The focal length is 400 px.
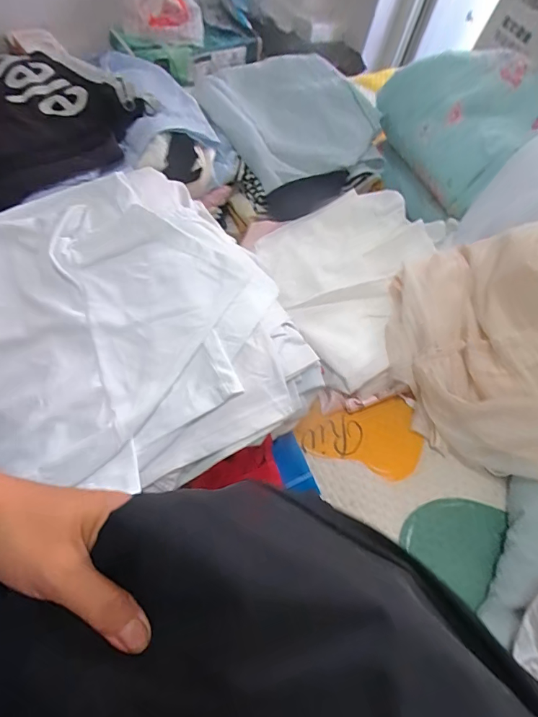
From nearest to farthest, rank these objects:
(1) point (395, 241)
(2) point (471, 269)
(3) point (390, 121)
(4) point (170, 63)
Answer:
(2) point (471, 269) → (1) point (395, 241) → (3) point (390, 121) → (4) point (170, 63)

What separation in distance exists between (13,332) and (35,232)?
11.4 centimetres

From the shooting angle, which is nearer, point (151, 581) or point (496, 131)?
point (151, 581)

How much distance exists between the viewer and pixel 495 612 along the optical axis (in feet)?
1.34

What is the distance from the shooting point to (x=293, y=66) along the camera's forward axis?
2.247 feet

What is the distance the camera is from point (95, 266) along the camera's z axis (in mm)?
410

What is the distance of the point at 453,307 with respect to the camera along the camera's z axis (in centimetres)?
50.3

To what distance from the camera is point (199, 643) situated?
0.18 metres

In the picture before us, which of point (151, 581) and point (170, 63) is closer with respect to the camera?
point (151, 581)

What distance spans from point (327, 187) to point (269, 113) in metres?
0.15

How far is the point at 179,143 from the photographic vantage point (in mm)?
554

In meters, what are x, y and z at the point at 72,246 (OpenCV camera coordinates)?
(-0.203, -0.116, 0.417)

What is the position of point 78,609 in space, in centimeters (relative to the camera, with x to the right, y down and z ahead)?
(-8.6, 11.4, 18.2)

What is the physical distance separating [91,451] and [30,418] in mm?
65

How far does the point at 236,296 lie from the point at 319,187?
0.33 meters

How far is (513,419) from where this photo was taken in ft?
1.52

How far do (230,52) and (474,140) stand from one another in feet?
3.56

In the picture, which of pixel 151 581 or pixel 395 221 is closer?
pixel 151 581

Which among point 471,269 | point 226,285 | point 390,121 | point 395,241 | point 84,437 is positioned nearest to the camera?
point 84,437

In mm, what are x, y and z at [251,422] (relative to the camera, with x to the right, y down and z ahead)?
(-16, 58, 370)

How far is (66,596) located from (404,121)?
2.456ft

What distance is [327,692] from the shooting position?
18.0 centimetres

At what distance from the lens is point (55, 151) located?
1.581 ft
